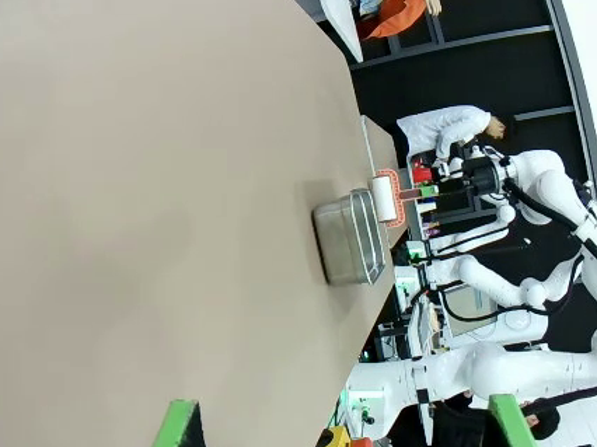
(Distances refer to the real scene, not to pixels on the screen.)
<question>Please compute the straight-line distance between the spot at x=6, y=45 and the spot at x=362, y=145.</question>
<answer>about 107 centimetres</answer>
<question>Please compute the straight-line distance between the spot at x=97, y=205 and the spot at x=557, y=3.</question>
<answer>about 521 centimetres</answer>
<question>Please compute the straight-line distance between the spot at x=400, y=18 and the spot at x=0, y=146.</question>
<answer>about 207 centimetres</answer>
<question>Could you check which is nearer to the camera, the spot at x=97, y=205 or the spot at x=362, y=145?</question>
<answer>the spot at x=97, y=205</answer>
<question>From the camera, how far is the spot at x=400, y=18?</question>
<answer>about 202 centimetres</answer>
